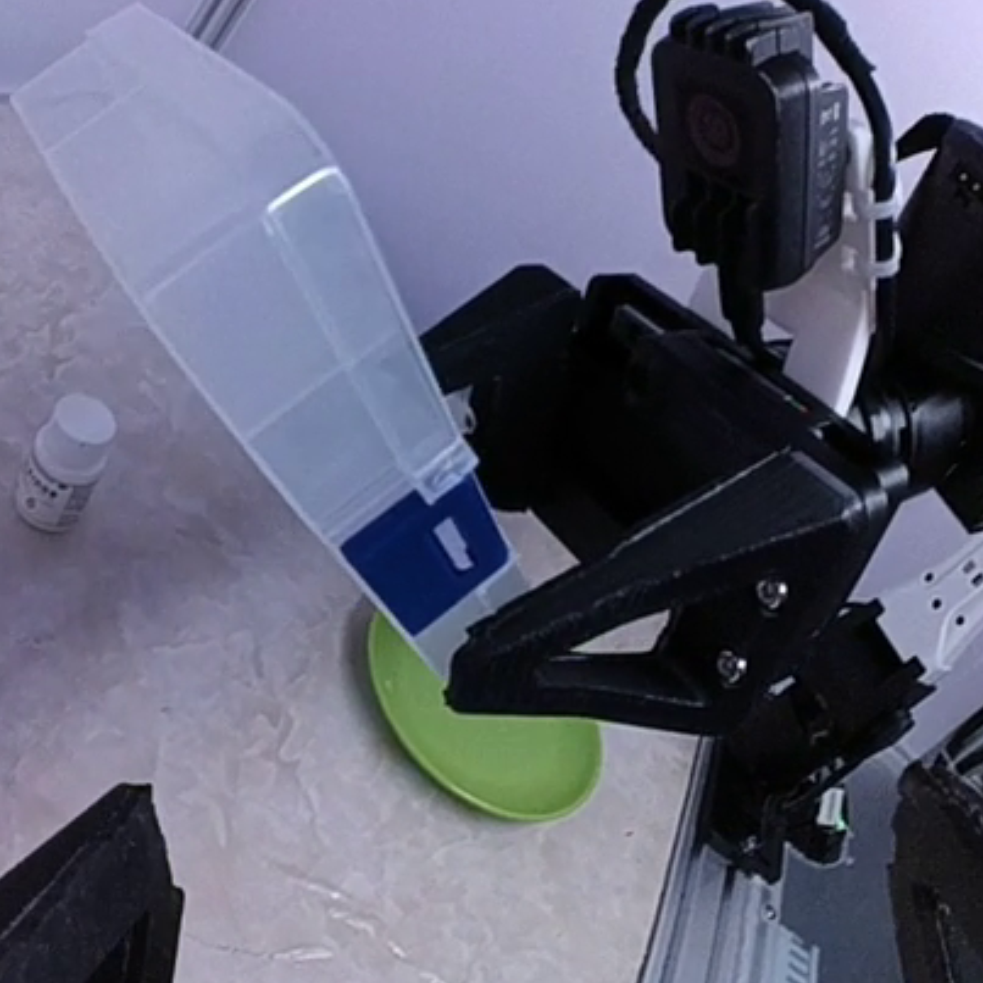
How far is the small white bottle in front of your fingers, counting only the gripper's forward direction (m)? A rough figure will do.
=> About 0.22 m along the axis.
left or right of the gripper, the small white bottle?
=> Left, I think.
